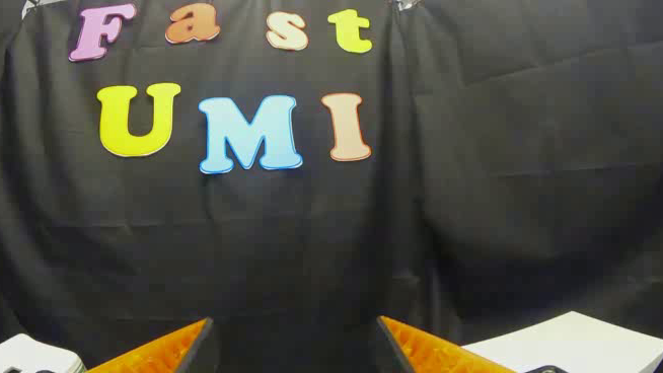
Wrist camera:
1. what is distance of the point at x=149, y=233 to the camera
approximately 98.6 centimetres
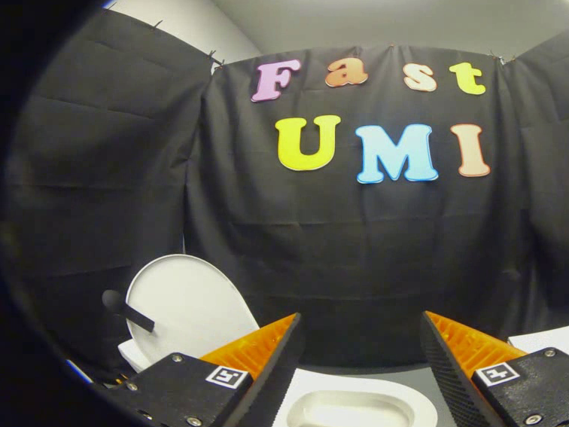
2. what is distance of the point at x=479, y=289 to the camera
approximately 82.1 centimetres
